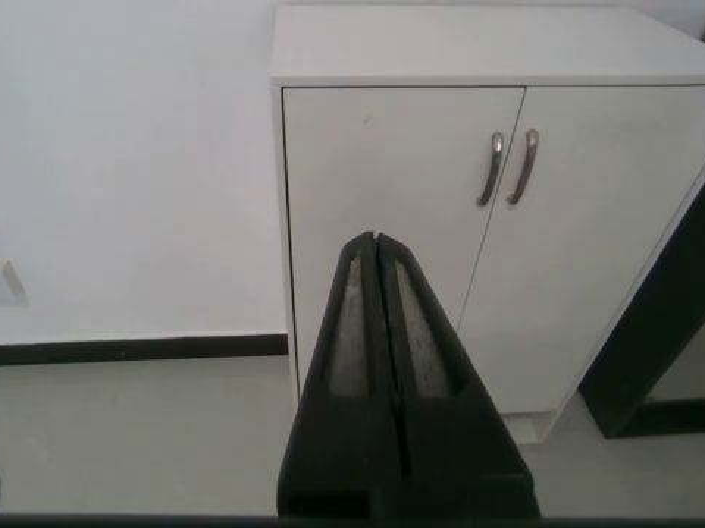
nearest pick (the spot at (232,204), the spot at (219,411)): the spot at (232,204)
measured depth of the spot at (608,371): 1.13 meters
depth to the spot at (84,115): 0.82 meters
